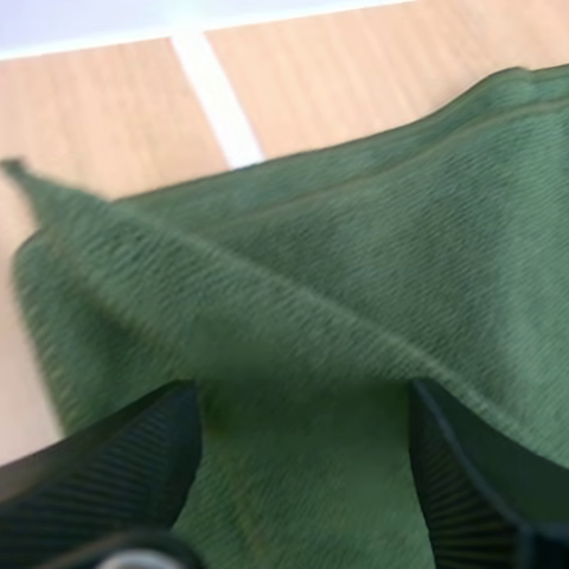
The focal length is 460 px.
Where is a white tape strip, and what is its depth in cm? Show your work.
Location: (216, 100)
Opposite edges: (201, 106), (234, 90)
Apparent size = √((234 − 201)² + (106 − 90)²) = 37 px
Physical size ≈ 1.4 cm
Depth = focal length × physical size ÷ apparent size = 460 × 1.4 ÷ 37 = 17.4 cm
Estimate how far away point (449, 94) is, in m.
0.196
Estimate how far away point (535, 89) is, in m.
0.206
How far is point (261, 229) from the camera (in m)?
0.150
